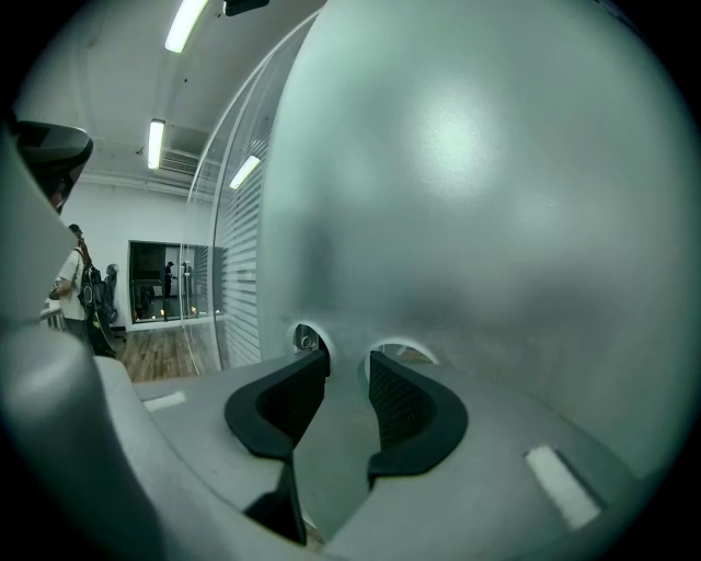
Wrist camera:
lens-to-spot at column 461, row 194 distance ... 9.9cm
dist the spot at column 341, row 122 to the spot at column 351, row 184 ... 8.4cm
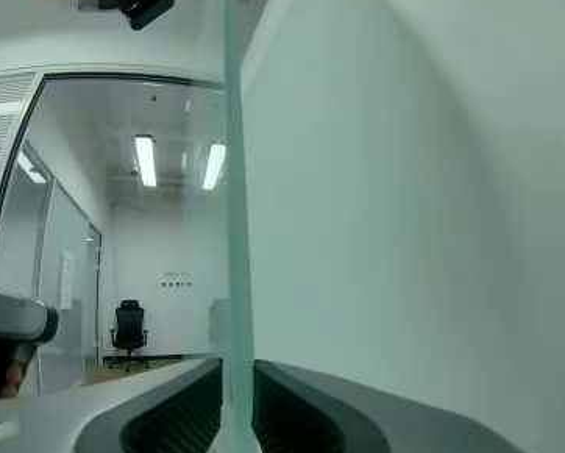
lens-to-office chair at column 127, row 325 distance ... 267.5cm
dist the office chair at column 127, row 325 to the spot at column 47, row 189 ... 218.9cm
